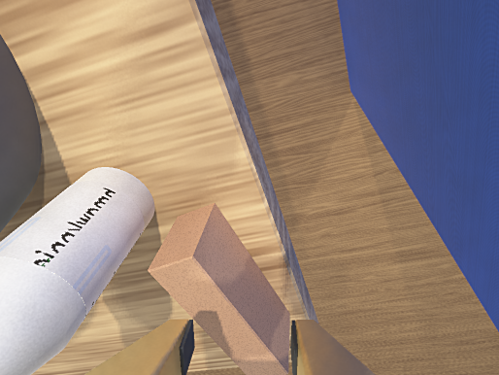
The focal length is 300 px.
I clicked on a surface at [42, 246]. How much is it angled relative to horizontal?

around 90 degrees

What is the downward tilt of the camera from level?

around 57 degrees

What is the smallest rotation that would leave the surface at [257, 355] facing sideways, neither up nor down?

around 90 degrees

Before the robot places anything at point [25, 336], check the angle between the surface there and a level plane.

around 68 degrees

